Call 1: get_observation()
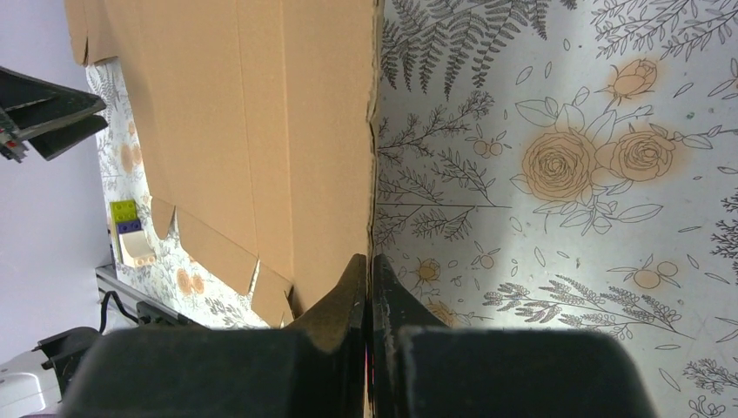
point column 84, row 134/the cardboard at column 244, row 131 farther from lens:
point column 84, row 134
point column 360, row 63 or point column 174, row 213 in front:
point column 360, row 63
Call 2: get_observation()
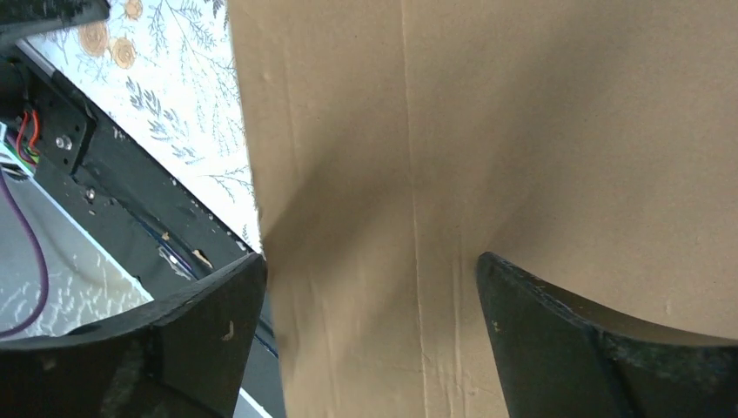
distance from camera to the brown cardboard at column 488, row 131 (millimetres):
140
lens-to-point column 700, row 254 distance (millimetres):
143
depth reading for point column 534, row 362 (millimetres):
97
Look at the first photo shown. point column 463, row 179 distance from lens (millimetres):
257
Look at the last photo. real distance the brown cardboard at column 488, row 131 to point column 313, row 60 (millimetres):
69
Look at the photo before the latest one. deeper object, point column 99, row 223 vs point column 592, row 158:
point column 99, row 223
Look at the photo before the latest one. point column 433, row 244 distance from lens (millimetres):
280
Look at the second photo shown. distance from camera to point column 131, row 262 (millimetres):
377
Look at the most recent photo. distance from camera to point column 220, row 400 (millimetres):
106
